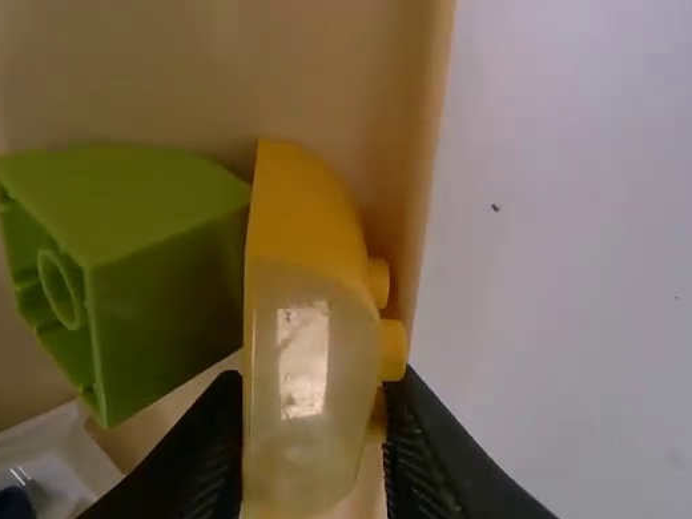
Is the target, the green brick at (x=164, y=269), left or right of where the fingers are? -> Left.
What is the distance that the fingertips are from the curved yellow brick at (x=302, y=350)? -> 1.2 inches.
up or down in the cam view to aim at the green brick at (x=164, y=269) -> Up.
